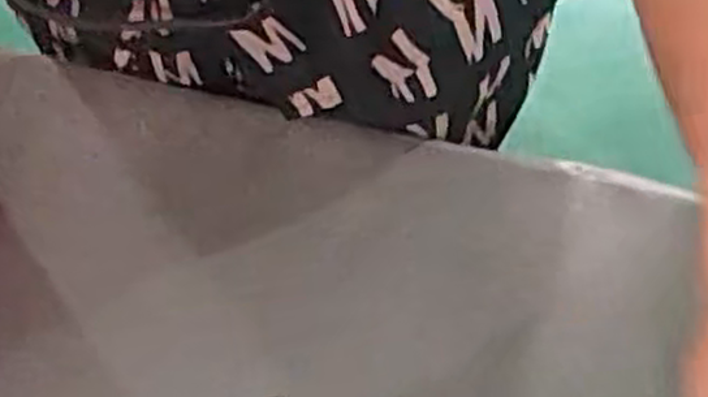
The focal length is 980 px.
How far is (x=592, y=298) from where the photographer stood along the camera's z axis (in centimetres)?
51.0

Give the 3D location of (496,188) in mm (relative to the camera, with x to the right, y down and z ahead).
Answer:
(79, -6, 544)

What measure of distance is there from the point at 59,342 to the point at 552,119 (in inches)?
23.23

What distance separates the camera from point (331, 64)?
0.498 metres

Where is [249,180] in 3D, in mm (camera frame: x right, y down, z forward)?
(-60, -11, 560)

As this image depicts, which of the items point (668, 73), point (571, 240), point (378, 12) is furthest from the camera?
point (571, 240)

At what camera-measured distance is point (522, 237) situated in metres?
0.532

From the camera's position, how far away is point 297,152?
56.4cm

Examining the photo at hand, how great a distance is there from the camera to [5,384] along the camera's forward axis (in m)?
0.498

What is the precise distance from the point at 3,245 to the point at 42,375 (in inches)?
3.03

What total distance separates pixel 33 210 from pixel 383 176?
19.7 cm

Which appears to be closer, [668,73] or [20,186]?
[668,73]

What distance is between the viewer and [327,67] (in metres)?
0.501

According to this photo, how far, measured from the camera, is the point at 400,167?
0.557 meters

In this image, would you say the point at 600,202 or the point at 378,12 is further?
the point at 600,202

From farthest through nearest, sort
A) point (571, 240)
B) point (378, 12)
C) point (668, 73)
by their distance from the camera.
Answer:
point (571, 240) → point (378, 12) → point (668, 73)

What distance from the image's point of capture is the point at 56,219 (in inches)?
21.27

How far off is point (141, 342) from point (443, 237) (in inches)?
6.74

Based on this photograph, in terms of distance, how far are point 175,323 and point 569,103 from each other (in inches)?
21.72

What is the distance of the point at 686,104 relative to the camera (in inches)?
12.91

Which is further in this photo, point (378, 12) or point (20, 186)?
point (20, 186)

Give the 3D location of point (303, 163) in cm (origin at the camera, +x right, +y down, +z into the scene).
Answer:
(-2.9, -2.1, 56.2)

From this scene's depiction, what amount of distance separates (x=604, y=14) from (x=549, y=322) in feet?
1.659
